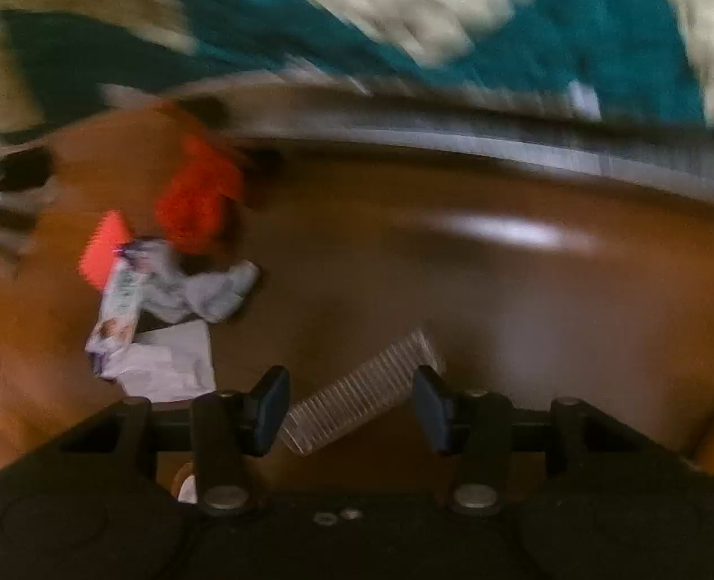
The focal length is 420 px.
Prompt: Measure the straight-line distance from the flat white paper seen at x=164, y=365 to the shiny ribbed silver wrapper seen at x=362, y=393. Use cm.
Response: About 22.8 cm apart.

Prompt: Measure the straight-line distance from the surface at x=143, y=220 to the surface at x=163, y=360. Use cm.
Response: About 20.9 cm apart.

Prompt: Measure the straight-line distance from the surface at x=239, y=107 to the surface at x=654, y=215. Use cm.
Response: About 41.3 cm apart.

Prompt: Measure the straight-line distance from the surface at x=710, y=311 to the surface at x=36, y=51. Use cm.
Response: About 61.0 cm apart.

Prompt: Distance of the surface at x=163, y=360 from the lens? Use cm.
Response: The surface at x=163, y=360 sits about 43.9 cm away.

